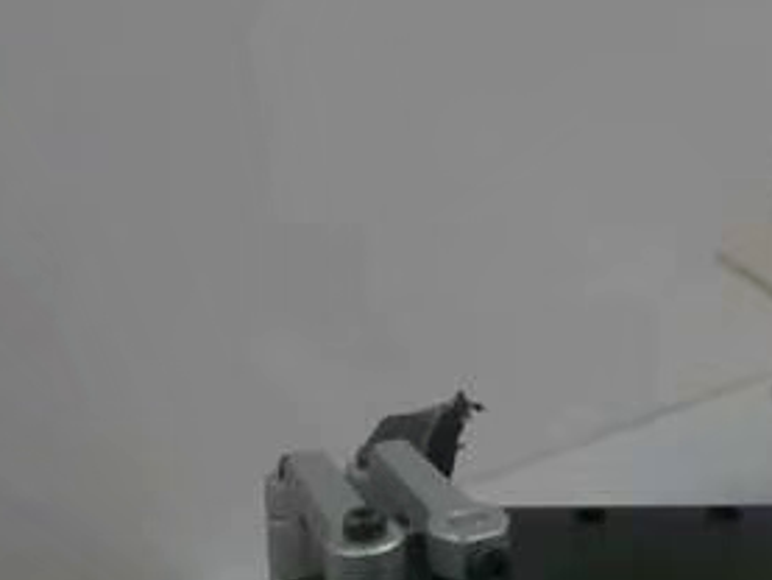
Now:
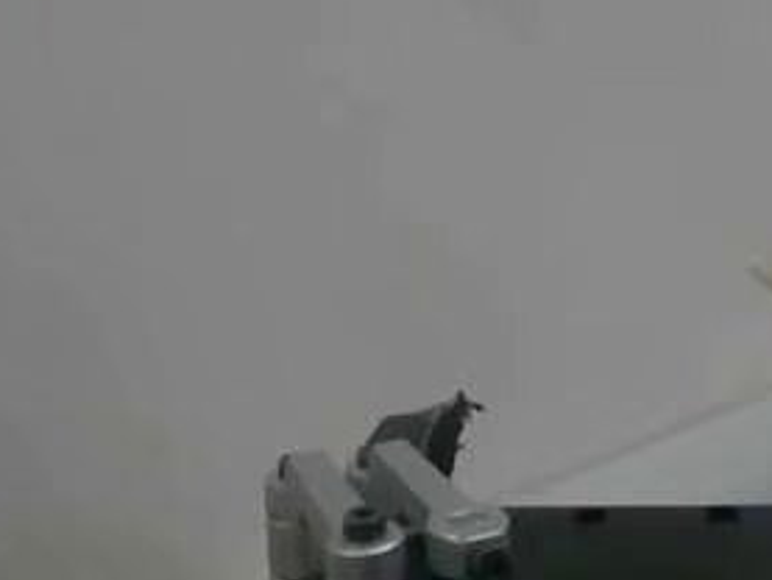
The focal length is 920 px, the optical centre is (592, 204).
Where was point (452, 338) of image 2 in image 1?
[413, 323]
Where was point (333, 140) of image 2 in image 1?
[299, 114]
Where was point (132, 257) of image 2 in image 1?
[85, 224]
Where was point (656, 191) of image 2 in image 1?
[627, 182]
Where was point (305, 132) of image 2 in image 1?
[270, 104]
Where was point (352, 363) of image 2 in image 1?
[308, 344]
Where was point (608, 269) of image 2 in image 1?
[575, 259]
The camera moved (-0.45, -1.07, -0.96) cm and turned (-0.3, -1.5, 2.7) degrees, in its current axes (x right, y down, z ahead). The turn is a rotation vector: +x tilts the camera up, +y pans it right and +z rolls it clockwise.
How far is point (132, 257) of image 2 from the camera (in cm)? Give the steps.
Match in image 1: (85, 224)
Lens distortion: small
With the camera's turn undone = (85, 224) rotated by (0.3, 1.5, -2.7) degrees = (117, 242)
Disparity in x = 117 - 132 = -15 px
Pixels from centre = 117 - 592 = -475 px
Depth = (focal length · move right - pixels from centre · move ahead) / disparity = (920 · (-0.45) - (-475) · (-0.96)) / (-15) = (-414 - 456) / (-15) = -870 / (-15) = 58.0 cm
